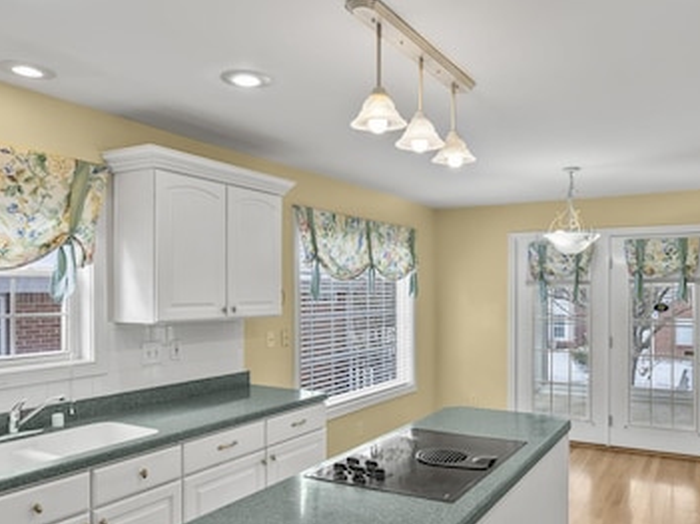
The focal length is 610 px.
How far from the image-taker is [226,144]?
12.3ft

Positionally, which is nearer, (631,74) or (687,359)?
(631,74)

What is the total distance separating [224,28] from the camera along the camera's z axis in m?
2.17

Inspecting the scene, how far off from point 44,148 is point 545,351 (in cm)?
447

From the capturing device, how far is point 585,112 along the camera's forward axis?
291 centimetres

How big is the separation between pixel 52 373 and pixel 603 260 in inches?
175

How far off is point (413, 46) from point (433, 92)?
1.83ft

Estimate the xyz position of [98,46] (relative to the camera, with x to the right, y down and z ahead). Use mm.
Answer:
(-902, -780, 2374)

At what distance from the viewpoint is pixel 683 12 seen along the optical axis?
6.18 feet

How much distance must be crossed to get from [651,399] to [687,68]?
3647 mm

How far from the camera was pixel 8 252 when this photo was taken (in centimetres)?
273

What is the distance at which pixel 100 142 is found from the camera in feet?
10.4

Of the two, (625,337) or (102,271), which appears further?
(625,337)

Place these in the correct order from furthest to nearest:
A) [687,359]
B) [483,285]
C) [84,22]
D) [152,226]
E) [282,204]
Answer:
[483,285] → [687,359] → [282,204] → [152,226] → [84,22]

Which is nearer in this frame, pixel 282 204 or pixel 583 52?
pixel 583 52

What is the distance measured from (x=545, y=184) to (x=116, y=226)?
10.5 ft

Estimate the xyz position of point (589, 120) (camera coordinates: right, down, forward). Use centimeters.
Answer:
(123, -72, 303)

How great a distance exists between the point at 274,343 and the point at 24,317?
157cm

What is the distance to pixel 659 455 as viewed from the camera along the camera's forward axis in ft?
16.4

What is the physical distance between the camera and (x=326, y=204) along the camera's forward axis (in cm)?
465

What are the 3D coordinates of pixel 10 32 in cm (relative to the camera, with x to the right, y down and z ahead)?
(-115, -78, 227)

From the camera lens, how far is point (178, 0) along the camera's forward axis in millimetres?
1993

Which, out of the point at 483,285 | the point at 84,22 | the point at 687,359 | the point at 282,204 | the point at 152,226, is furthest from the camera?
the point at 483,285
